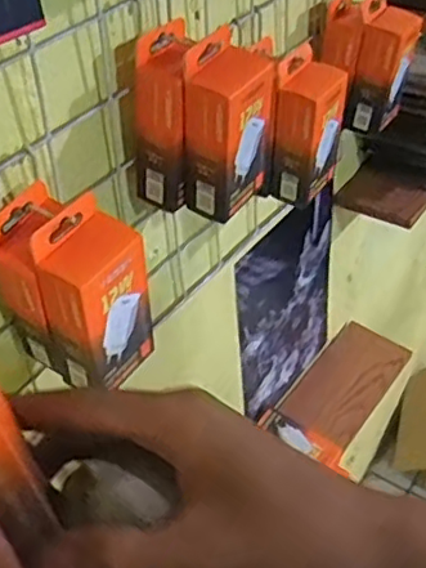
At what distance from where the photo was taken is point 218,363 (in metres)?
0.902

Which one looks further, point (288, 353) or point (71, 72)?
point (288, 353)

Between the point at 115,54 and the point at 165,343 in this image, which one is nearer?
the point at 115,54

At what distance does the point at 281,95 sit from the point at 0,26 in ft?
0.968

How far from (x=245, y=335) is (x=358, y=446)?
672 millimetres

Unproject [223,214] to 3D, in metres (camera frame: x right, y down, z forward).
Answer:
(0.007, -0.050, 0.514)

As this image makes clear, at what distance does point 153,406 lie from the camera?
273 millimetres

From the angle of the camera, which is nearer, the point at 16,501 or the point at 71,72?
the point at 16,501

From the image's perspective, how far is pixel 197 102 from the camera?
0.455m

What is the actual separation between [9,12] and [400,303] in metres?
1.304

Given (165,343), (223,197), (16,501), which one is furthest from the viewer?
(165,343)

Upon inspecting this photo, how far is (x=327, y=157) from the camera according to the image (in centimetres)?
60.9

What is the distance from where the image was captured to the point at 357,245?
1.396m

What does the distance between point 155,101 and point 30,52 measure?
0.309 feet

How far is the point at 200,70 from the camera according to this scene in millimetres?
456

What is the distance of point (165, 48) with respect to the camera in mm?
474

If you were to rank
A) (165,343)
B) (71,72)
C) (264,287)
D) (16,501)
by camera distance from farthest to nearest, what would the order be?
1. (165,343)
2. (264,287)
3. (71,72)
4. (16,501)

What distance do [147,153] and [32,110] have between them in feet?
0.315

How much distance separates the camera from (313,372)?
102.9cm

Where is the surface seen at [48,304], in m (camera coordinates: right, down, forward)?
(-0.097, 0.012, 0.423)

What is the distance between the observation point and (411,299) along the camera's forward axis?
58.66 inches

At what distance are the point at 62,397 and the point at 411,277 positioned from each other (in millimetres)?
1255

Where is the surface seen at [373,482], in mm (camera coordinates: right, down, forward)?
(330, 405, 1519)
